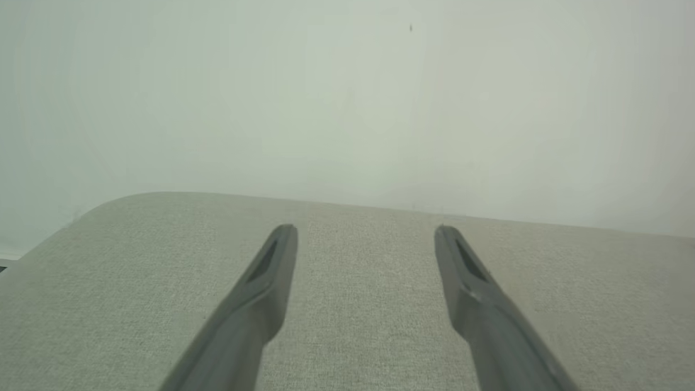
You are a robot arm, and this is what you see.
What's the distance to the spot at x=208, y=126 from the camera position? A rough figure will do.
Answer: 64 centimetres
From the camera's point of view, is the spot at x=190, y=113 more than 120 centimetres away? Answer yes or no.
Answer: No
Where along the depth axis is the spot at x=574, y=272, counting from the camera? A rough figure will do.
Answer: 37 centimetres
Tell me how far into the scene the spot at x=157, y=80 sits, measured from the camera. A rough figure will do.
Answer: 61 centimetres
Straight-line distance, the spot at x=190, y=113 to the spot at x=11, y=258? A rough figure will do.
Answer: 56 centimetres
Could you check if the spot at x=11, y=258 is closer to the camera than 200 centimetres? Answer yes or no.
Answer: Yes
